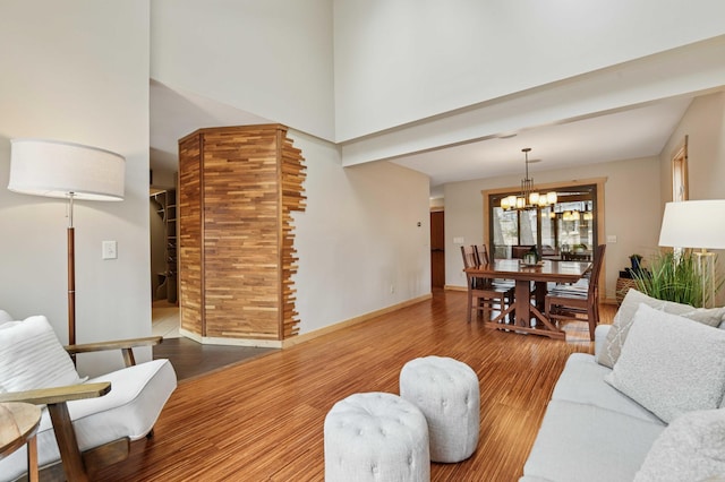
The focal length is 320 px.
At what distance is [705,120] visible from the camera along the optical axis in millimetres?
2893

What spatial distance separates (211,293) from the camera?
12.3 ft

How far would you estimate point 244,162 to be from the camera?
3654 millimetres

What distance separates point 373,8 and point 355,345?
4091mm

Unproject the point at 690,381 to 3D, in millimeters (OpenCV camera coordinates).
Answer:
(1258, 541, 1215)

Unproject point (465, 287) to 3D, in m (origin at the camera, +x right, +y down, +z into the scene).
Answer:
(2.31, 1.06, 7.14)

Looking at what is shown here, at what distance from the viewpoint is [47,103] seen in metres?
2.02

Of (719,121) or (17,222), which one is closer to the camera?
(17,222)

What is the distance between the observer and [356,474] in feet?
4.18

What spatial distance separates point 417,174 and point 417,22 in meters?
3.06

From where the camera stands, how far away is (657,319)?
1.45 m

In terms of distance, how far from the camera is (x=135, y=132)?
7.91 ft

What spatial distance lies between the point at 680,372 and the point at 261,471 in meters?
1.98

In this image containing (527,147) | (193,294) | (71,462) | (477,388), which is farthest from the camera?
(527,147)

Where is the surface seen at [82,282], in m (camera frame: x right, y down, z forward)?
(-1.92, 0.28, 2.17)

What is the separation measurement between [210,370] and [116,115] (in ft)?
7.41

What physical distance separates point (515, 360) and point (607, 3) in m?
3.07

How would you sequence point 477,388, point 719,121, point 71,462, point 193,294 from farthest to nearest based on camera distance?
point 193,294 > point 719,121 > point 477,388 > point 71,462

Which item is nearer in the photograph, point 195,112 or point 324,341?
point 195,112

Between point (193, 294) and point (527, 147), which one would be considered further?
point (527, 147)

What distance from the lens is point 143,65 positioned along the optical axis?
2441 mm

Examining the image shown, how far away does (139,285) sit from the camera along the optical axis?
2.46 meters

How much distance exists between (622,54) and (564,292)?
8.93 ft
